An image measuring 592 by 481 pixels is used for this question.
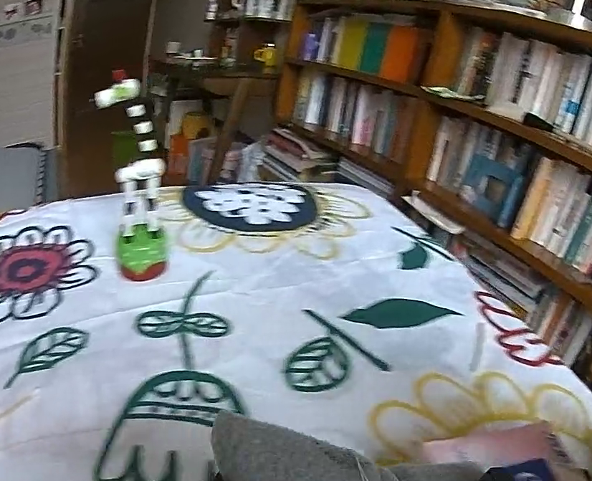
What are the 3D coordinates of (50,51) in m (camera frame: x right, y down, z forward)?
(-1.856, -1.541, 2.762)

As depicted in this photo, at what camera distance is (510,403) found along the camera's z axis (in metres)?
0.28

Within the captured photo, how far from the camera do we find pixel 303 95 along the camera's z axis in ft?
5.63

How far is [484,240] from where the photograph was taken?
1.04 metres

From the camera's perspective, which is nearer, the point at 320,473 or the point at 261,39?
the point at 320,473

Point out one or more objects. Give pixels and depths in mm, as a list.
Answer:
- flowered quilt (234, 313): 328 mm

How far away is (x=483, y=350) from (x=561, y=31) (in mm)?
788

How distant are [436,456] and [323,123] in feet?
5.14

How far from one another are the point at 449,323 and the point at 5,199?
1.61m

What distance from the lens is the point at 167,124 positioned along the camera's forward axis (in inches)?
109.31

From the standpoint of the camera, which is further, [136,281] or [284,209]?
[284,209]

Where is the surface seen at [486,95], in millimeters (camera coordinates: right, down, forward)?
(454, -393, 1014)

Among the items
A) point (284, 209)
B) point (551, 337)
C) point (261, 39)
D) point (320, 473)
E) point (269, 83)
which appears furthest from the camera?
point (261, 39)

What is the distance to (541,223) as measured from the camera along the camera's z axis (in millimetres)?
908

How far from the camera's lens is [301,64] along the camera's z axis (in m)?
1.63

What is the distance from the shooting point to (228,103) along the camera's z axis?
5.783ft

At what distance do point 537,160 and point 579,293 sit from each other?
32.5 cm

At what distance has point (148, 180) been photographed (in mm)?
336
